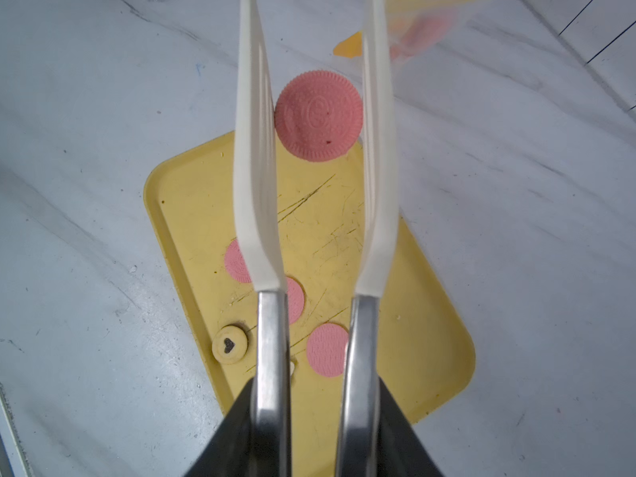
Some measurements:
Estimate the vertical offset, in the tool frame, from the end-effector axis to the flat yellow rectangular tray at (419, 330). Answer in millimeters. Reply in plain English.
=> It's 99 mm down in the gripper's frame.
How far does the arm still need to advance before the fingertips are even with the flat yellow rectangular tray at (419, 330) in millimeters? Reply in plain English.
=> 129 mm in the pointing direction.
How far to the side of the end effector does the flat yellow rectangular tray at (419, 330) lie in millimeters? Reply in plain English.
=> 98 mm right, more or less.
